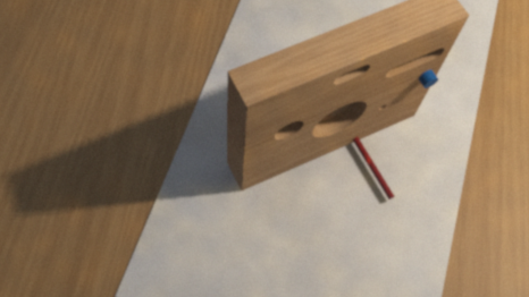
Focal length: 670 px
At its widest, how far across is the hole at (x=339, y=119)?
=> 49 mm
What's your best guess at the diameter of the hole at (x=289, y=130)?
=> 24 mm
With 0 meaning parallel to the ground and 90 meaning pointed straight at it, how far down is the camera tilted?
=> 65 deg
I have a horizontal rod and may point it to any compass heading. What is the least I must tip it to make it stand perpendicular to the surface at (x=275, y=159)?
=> 0 deg
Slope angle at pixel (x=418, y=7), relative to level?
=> 0 deg
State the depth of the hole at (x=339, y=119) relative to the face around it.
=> 13 mm
